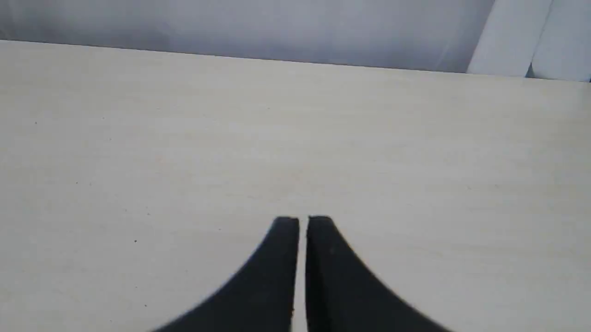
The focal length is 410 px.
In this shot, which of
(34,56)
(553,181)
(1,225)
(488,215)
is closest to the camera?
(1,225)

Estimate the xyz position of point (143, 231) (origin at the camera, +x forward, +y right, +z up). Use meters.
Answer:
(0.343, -0.126, -0.063)

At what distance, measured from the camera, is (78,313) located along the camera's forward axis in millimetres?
278

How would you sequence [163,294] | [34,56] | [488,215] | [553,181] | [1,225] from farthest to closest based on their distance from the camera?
[34,56] > [553,181] > [488,215] > [1,225] > [163,294]

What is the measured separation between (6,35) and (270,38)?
0.432m

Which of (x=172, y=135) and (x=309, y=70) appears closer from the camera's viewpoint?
(x=172, y=135)

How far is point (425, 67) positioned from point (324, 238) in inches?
25.94

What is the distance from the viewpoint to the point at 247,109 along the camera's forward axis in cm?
52.8

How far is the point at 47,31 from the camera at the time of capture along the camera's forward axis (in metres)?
0.670

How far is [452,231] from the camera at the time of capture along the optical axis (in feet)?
1.213

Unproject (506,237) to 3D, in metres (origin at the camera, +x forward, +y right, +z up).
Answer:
(0.369, 0.188, -0.073)

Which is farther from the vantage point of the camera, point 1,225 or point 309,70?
point 309,70

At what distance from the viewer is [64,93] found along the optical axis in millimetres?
526

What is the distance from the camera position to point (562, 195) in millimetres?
427

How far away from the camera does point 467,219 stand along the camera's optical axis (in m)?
0.385

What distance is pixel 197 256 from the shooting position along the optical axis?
0.326m

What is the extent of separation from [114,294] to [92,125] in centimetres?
24.4

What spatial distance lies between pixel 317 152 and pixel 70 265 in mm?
258

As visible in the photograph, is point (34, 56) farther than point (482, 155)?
Yes

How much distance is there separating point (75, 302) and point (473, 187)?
0.369 m

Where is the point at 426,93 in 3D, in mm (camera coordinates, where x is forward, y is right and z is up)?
(605, 191, 90)

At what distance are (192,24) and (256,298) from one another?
0.652 meters

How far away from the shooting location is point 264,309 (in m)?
0.069
